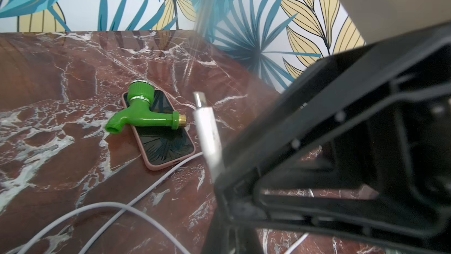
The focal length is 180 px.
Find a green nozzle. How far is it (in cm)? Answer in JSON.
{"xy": [137, 116], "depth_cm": 26.9}
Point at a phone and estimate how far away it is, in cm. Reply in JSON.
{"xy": [166, 146], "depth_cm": 27.6}
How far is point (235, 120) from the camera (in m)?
0.400
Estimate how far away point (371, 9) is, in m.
0.083
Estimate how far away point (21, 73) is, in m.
0.281
